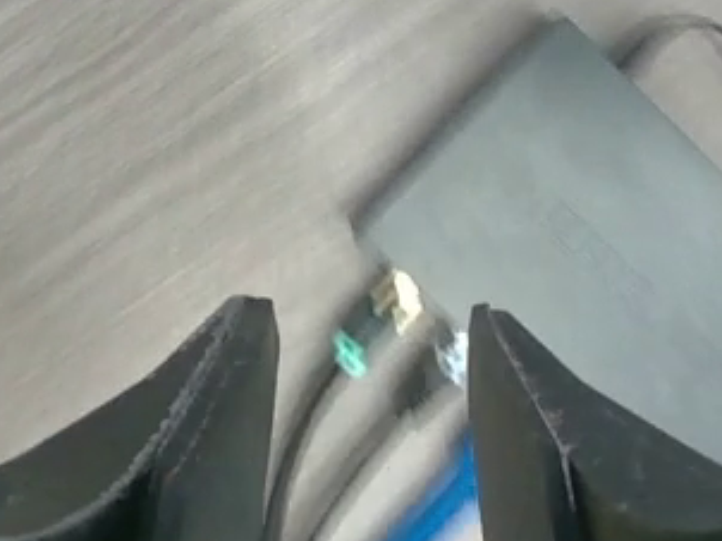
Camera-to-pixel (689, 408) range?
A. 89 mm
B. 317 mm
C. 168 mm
B.
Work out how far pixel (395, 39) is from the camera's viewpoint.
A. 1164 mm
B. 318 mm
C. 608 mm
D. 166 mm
B.
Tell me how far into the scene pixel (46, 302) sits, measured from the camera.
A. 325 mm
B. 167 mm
A.
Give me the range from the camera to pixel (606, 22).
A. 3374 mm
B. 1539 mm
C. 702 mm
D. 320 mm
D.
